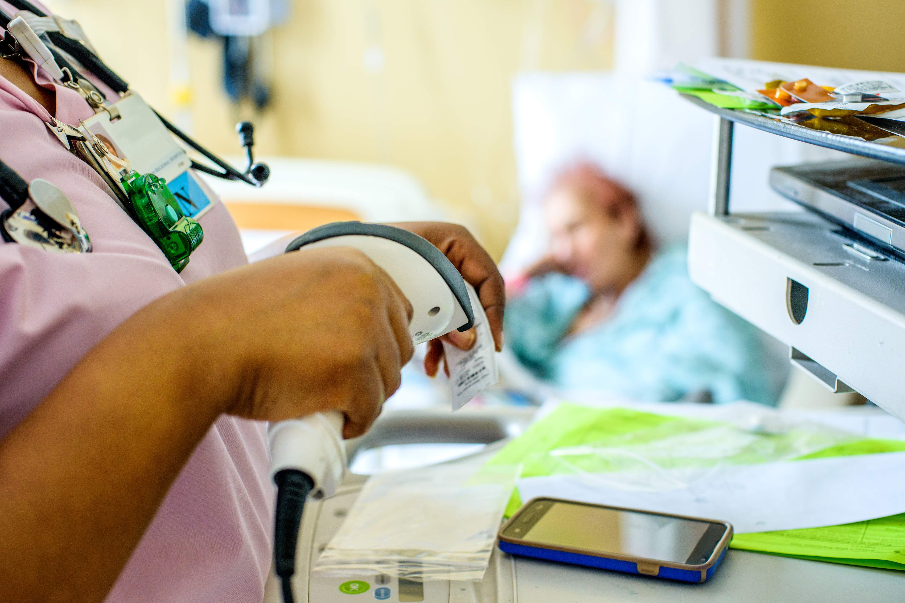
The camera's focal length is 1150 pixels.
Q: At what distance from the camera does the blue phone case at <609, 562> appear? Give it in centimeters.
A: Somewhere near 69.5 cm.
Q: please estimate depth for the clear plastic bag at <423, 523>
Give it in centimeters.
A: Close to 75.9 cm.
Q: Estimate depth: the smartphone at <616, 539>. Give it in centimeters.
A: It's 71.4 cm away.
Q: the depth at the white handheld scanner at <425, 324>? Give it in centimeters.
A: 63.8 cm from the camera.
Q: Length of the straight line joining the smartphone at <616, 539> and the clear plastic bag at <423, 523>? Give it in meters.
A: About 0.130 m.
